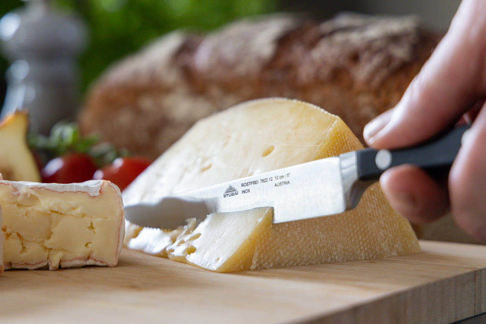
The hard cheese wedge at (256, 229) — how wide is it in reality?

3.2 inches.

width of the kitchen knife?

0.9 inches.

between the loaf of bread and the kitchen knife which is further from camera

The loaf of bread.

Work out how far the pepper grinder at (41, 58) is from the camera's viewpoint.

29.6 inches.

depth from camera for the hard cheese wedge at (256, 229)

17.2 inches.

